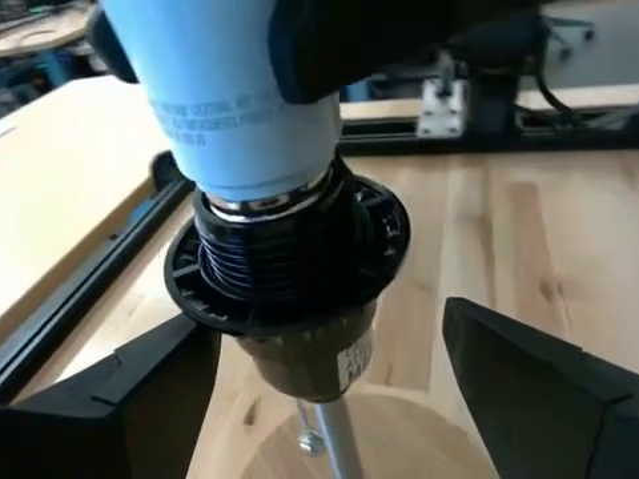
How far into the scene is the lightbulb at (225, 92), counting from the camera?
6.1cm.
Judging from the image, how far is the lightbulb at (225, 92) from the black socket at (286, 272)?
3.4cm.
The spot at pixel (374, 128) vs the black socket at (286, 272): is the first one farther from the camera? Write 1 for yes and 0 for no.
1
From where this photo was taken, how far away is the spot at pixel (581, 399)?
6.4cm.
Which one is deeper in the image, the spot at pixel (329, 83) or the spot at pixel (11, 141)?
The spot at pixel (11, 141).
